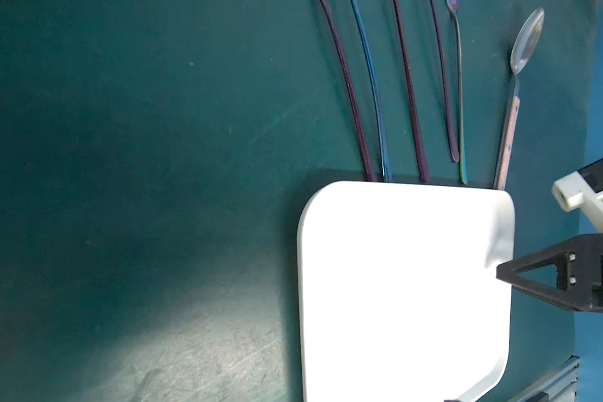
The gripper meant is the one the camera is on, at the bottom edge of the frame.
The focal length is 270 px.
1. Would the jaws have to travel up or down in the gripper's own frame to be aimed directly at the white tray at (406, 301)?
down
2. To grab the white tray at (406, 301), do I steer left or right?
right
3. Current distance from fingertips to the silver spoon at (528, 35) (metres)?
0.437 metres
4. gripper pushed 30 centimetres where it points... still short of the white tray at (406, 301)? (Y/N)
N
